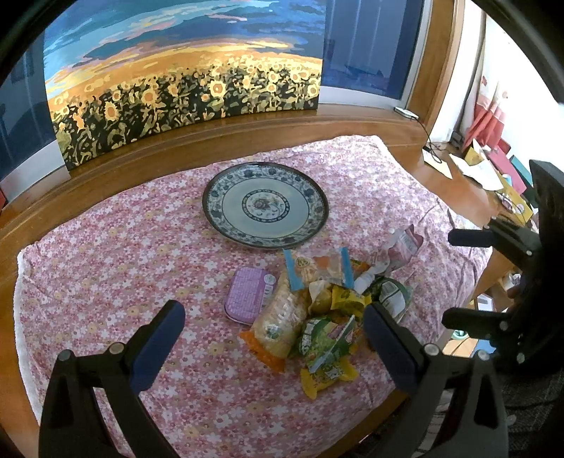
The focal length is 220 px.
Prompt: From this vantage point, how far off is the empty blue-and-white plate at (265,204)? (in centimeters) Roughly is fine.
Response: 31 cm

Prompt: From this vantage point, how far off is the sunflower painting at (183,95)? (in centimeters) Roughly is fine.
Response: 26 cm

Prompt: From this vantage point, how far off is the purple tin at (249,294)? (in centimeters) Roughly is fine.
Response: 20 cm

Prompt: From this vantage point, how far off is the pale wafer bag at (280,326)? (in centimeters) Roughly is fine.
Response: 17 cm

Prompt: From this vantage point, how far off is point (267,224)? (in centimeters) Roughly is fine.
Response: 28 cm

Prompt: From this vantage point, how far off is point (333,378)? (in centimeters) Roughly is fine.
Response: 15 cm

